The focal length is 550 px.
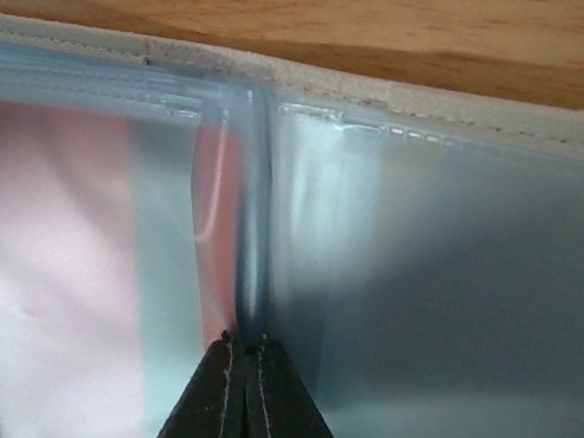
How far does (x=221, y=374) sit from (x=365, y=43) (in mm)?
50

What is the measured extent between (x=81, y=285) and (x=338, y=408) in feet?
0.168

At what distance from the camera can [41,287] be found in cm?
10.5

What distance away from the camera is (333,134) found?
2.84 inches

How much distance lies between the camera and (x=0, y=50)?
0.340 ft

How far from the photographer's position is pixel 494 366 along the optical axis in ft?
0.243

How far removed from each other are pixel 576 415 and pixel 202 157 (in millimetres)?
58

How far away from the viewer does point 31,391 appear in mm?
124

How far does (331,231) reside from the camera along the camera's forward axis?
0.078 metres

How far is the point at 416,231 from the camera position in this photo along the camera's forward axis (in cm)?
7.2

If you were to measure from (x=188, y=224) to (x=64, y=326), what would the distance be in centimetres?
4.2

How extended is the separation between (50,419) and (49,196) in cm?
6.2

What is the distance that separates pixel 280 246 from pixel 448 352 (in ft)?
0.089

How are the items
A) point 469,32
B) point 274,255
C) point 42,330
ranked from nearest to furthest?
point 469,32 → point 274,255 → point 42,330

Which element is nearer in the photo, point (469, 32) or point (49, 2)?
point (469, 32)

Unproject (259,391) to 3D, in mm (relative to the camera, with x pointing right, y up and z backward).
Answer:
(-5, -24, -80)

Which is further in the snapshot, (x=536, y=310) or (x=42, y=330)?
(x=42, y=330)

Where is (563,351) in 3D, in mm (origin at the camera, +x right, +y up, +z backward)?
(32, -15, -69)

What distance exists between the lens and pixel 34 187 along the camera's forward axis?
93 mm

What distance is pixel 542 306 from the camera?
0.068 m

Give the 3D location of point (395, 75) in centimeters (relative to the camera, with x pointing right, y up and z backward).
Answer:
(1.3, 1.8, -6.9)

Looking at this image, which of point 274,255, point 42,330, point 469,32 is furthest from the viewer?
point 42,330
